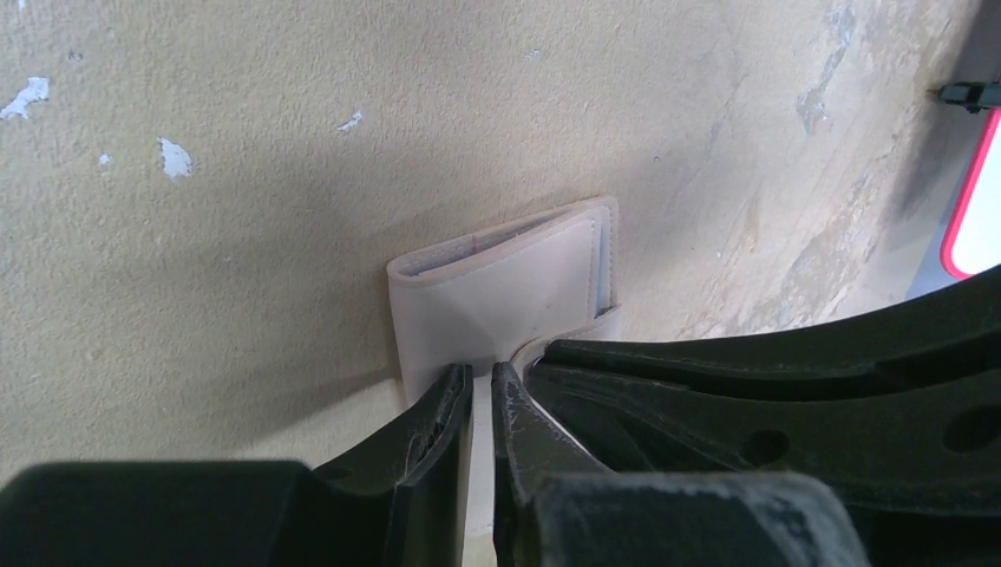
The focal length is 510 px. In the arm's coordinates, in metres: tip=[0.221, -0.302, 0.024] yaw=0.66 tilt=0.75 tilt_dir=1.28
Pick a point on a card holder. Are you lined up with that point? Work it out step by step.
Card holder: pixel (508, 284)
Going straight down, the gripper lands at: (449, 348)
Gap right in the picture ≈ 0.015 m
Gap up in the picture ≈ 0.023 m
Picture right, in the arm's axes = (cos(yaw), sin(yaw)) = (cos(0.66), sin(0.66)) = (0.790, 0.613)
Picture up, in the arm's axes = (-sin(yaw), cos(yaw)) = (-0.613, 0.790)
Move = gap right * picture right + gap up * picture up = 0.015 * (0.790, 0.613) + 0.023 * (-0.613, 0.790) = (-0.002, 0.027) m
Goal = tip + move = (0.221, -0.302) + (-0.002, 0.027) = (0.219, -0.275) m
Length of the move = sqrt((-0.002)^2 + 0.027^2) = 0.027 m
Lined up (within 0.02 m)? 0.027 >= 0.02, so no
